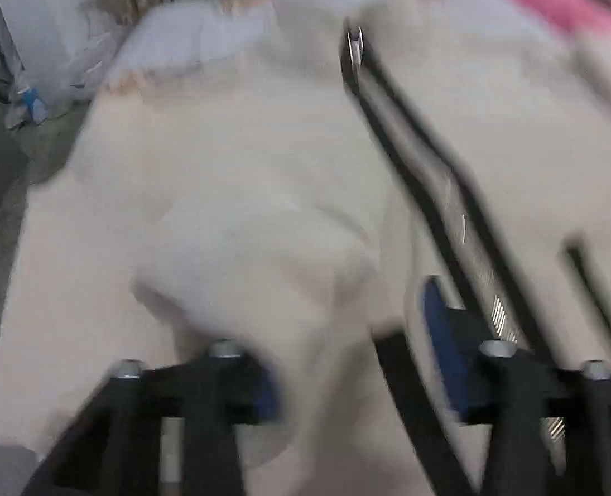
the jacket seen at [227, 181] vs point [489, 48] closest:
jacket seen at [227, 181]
point [341, 154] or point [172, 82] nearer camera:
point [341, 154]
point [399, 164] range from camera (centimetres):
20.6
point [412, 393] distance to camera (centimetres):
14.4
larger camera distance point [342, 441] or point [188, 216]:
point [188, 216]
point [489, 48] distance from the jacket seen at [227, 181] (centimetres):
30.1
